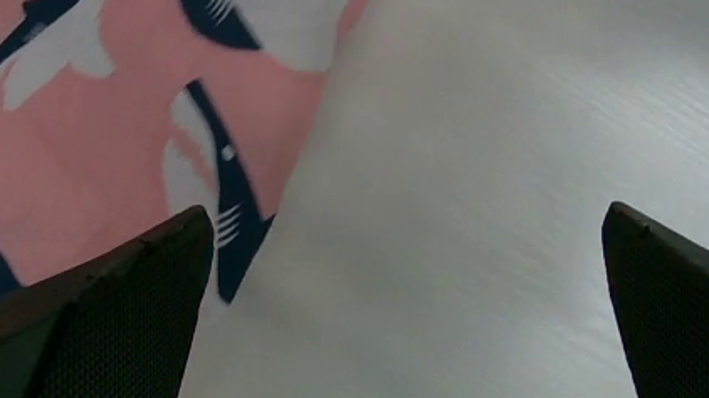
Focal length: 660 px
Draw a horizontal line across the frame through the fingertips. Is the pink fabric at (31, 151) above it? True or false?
True.

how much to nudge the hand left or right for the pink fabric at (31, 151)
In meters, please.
Approximately 0.143 m left.

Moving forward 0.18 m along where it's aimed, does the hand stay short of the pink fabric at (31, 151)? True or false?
False.

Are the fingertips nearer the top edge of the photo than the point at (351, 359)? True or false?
True.

